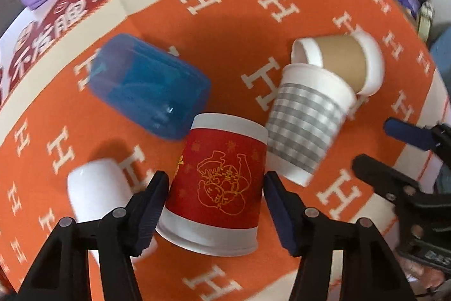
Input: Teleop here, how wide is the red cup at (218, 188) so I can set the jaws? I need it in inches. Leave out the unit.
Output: 2.2
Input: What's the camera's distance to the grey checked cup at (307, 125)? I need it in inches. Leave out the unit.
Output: 5.3
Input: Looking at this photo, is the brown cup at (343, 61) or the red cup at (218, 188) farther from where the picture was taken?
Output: brown cup
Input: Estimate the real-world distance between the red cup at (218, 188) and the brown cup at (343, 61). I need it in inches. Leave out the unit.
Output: 6.2
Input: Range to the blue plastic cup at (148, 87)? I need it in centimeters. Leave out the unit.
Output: 15.2
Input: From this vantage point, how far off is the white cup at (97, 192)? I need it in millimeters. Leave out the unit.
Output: 138
